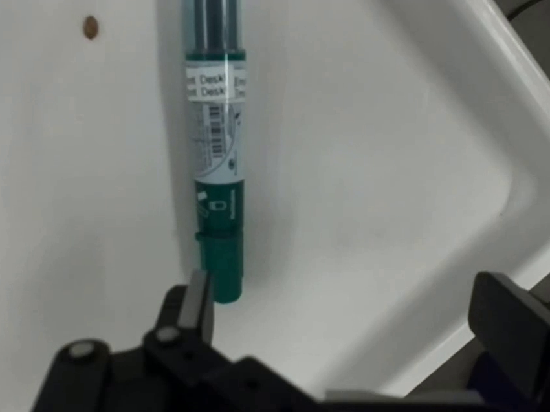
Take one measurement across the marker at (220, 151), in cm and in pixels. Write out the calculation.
Actual span ~ 2.0 cm
Edges: (190, 151), (241, 151)
Apparent span = 241 - 190 = 51 px
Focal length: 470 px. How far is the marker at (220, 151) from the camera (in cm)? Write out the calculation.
Depth = focal length * actual span / apparent span = 470 * 2.0 / 51 = 18.4 cm
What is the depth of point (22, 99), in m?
0.18
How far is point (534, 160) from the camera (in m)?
0.21
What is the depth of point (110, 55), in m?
0.18
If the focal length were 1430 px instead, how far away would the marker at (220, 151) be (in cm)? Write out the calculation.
Depth = focal length * actual span / apparent span = 1430 * 2.0 / 51 = 56.1 cm
